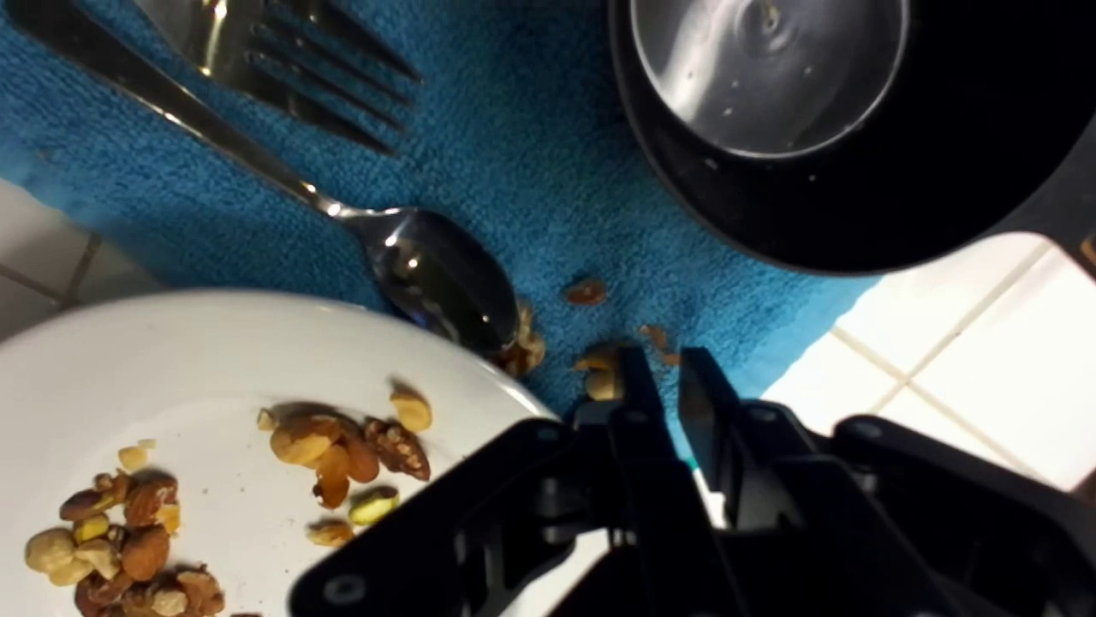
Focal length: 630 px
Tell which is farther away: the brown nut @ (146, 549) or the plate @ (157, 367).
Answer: The brown nut.
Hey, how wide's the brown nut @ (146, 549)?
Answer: Approx. 1.8 cm.
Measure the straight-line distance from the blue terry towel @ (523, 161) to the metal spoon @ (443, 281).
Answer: Approx. 3.8 cm.
